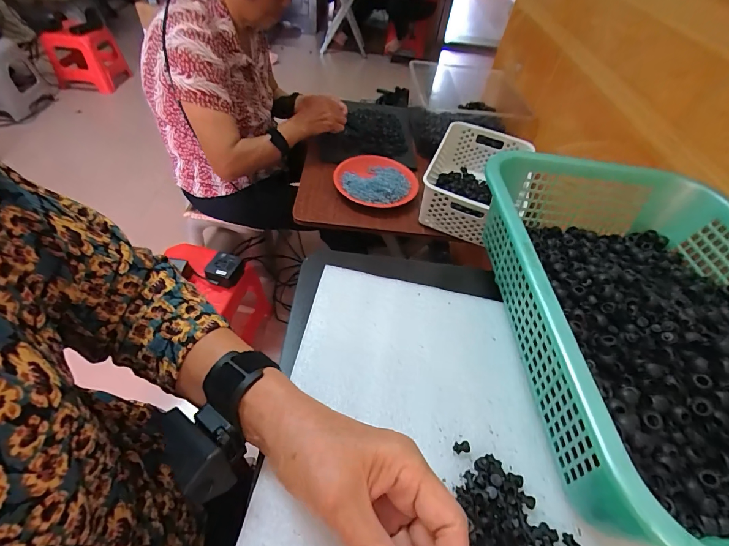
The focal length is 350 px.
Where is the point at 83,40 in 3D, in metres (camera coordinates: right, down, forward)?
(-1.652, -1.367, 2.078)

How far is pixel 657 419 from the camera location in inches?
10.45

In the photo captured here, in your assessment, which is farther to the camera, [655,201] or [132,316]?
[655,201]

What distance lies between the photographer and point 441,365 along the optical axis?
13.04 inches

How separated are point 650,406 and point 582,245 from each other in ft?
0.683

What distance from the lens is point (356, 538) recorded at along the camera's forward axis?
0.176 metres

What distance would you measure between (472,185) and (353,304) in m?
0.645

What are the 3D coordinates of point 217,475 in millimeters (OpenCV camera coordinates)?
(-93, 128, 224)

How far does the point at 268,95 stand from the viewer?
1.000 metres

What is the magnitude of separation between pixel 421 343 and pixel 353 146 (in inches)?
29.70

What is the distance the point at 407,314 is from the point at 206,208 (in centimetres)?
84.2

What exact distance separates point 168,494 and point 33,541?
152 mm

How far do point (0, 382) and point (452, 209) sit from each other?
687 mm

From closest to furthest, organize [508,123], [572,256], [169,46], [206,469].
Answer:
1. [206,469]
2. [572,256]
3. [169,46]
4. [508,123]

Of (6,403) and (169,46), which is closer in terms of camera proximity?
(6,403)

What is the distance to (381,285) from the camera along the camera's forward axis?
1.260 ft

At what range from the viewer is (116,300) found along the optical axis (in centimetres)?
28.1

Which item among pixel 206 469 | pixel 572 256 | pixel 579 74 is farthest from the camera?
pixel 579 74

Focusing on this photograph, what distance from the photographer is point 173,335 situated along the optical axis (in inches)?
10.96

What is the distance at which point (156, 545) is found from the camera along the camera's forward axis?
281 mm

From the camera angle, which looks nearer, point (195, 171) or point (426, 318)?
point (426, 318)

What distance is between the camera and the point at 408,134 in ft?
3.360

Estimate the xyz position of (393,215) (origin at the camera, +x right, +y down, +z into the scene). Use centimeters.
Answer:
(6.6, -13.1, 79.7)
